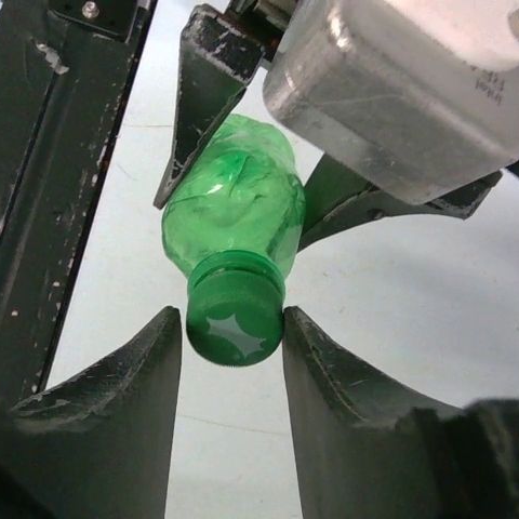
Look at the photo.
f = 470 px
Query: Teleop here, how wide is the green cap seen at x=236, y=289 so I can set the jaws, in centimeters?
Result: The true width of the green cap seen at x=236, y=289 is 2.8 cm.
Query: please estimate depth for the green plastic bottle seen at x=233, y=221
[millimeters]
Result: The estimated depth of the green plastic bottle seen at x=233, y=221 from the camera is 174 mm.
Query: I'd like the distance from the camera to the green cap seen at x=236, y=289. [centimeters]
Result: In camera coordinates, the green cap seen at x=236, y=289 has a depth of 13.9 cm.
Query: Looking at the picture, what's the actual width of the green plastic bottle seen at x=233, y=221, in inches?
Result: The green plastic bottle seen at x=233, y=221 is roughly 2.1 in across.
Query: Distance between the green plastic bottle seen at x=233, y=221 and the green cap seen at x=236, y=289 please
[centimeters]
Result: A straight line from the green plastic bottle seen at x=233, y=221 to the green cap seen at x=236, y=289 would be 4.2 cm long.
